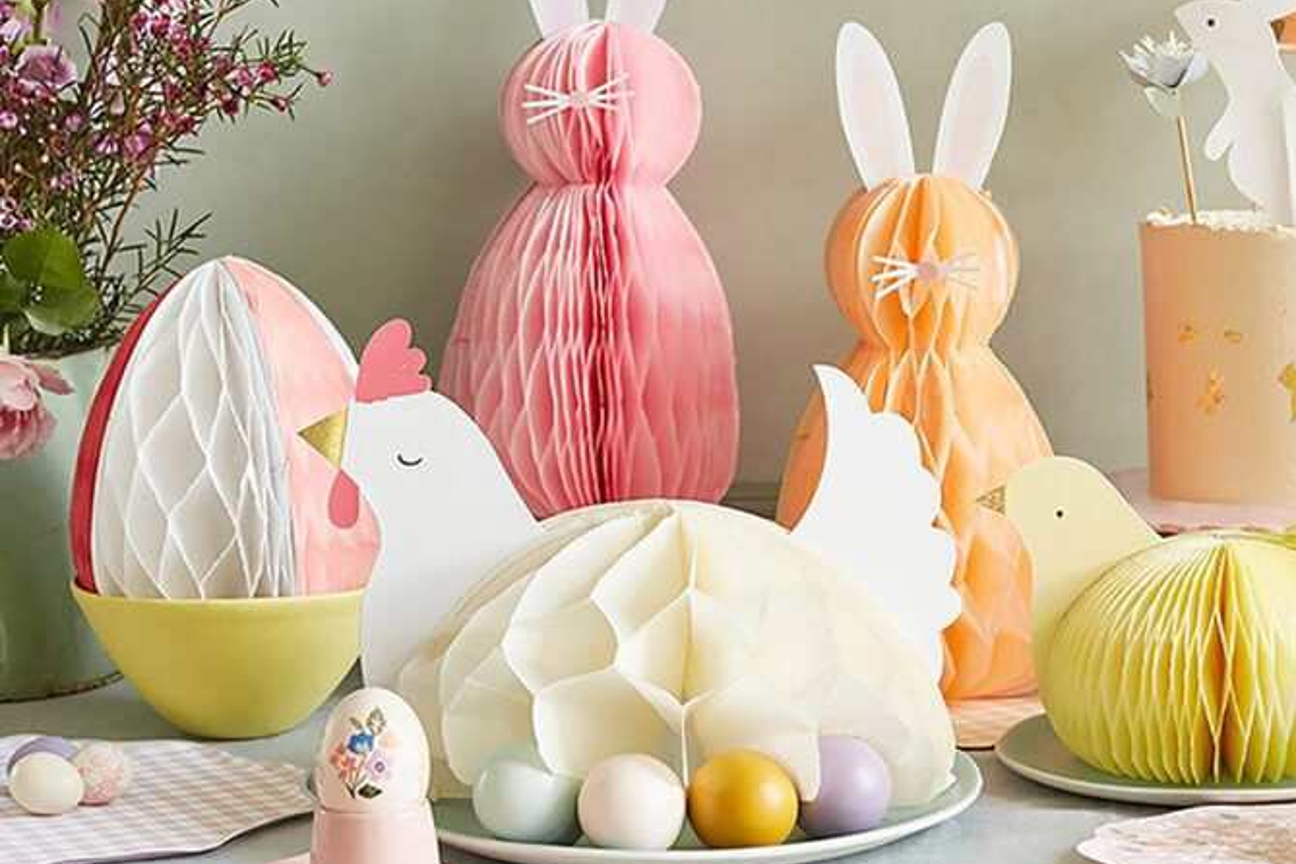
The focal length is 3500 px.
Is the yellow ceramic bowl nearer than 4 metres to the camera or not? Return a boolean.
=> true
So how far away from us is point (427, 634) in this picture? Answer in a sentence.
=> Point (427, 634) sits about 1.53 metres away.
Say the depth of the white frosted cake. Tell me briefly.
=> Somewhere near 1.69 metres.
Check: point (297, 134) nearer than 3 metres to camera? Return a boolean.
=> true
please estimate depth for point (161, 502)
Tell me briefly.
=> About 1.62 metres.
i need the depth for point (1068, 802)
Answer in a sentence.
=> It's about 1.53 metres away.
